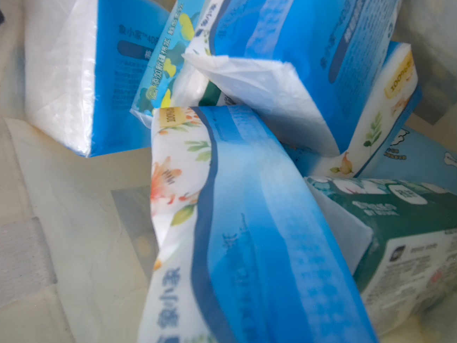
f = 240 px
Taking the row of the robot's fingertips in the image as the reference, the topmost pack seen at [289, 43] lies above it.
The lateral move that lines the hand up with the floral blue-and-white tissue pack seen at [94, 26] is 0.090 m left.
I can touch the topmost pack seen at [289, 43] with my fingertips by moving 0.009 m right, 0.087 m up and 0.034 m forward.
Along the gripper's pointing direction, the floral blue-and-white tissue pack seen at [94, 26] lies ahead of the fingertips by 0.081 m.
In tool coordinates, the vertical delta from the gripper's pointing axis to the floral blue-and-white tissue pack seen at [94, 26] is 0.095 m up.
